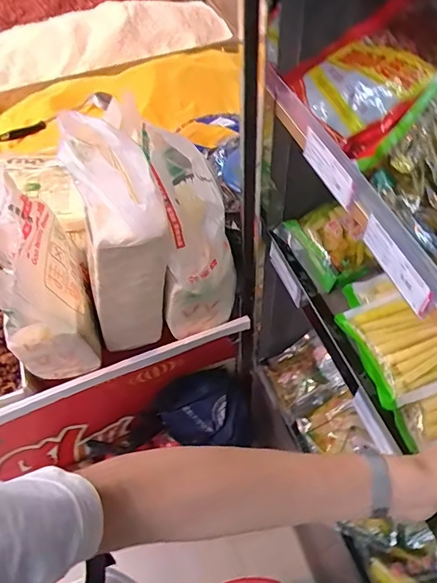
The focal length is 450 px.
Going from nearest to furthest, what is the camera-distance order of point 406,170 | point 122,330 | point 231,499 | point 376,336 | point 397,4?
point 231,499
point 406,170
point 397,4
point 376,336
point 122,330

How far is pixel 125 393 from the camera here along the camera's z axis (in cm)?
105.9

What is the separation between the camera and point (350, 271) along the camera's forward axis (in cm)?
65.1

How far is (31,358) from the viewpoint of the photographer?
849 millimetres

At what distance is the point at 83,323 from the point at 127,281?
14.2cm

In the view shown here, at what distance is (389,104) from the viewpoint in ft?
1.45

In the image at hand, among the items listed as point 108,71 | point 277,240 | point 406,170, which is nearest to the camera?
point 406,170

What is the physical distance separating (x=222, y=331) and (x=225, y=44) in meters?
1.03

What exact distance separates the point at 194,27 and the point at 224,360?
1.13m

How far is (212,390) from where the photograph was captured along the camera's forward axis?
1.16m

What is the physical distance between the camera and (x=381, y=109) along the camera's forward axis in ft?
1.47

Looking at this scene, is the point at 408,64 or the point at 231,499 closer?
the point at 231,499

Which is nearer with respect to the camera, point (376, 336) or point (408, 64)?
point (408, 64)

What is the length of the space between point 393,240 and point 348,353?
0.748ft

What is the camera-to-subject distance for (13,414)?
89.7 cm

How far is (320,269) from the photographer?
655mm

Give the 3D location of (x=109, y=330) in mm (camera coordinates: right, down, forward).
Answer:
(-216, 77, 892)

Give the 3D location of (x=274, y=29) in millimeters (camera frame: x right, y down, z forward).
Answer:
(60, -283, 488)

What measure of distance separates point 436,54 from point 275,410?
0.81 meters

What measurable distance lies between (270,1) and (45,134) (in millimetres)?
889

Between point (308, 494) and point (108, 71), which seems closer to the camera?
point (308, 494)

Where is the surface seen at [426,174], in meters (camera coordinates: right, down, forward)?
(0.183, -0.103, 0.397)

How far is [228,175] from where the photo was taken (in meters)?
0.95
